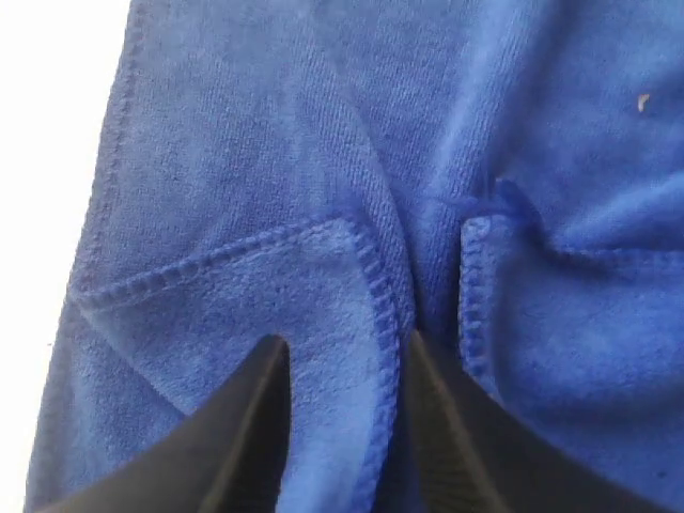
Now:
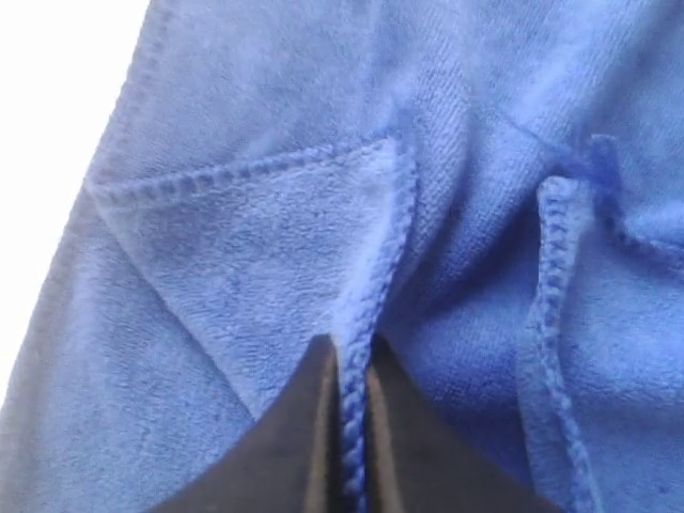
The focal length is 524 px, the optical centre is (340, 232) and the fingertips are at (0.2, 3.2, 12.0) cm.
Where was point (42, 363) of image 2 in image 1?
[55, 461]
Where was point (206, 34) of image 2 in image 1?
[156, 145]
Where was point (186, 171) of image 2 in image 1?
[155, 267]
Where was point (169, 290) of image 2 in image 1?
[154, 375]
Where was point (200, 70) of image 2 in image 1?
[154, 175]
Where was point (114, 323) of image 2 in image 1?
[114, 412]
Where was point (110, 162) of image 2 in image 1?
[88, 270]
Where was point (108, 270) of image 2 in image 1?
[100, 366]
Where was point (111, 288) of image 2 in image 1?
[106, 380]
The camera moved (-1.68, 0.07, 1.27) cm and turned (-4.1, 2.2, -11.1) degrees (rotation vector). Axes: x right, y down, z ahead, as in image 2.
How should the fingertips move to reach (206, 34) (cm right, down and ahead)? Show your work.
Same point in image 1: (156, 145)
Lens distortion: small
Without the rotation = (156, 145) rotated by (4.1, -2.2, 11.1) degrees = (154, 68)
Parallax in x = 154 - 206 = -52 px
Pixels from centre = 154 - 340 = -186 px
Depth = (focal length × move right - pixels from centre × move ahead) / parallax = (524 × (-1.68) - (-186) × 1.27) / (-52) = (-880.32 - (-236.22)) / (-52) = -644.1 / (-52) = 12.4 cm
Right of the camera = (x - centre x) × depth / focal length = (206 - 340) × 12.4 / 524 = -3.2 cm
Down from the camera = (y - centre y) × depth / focal length = (34 - 232) × 12.4 / 524 = -4.7 cm
Offset = (right, down, depth) - fingertips = (-3.2, -4.7, 12.4) - (0.2, 3.2, 12.0) = (-3.4, -7.9, 0.4) cm
Between the fingers? no
